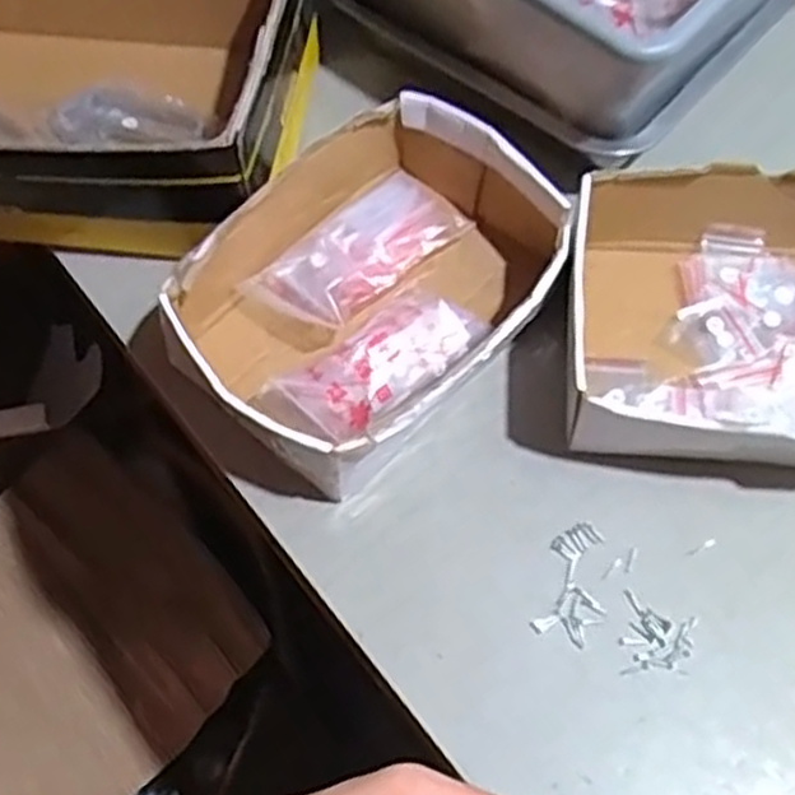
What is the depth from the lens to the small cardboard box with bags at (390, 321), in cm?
57.4
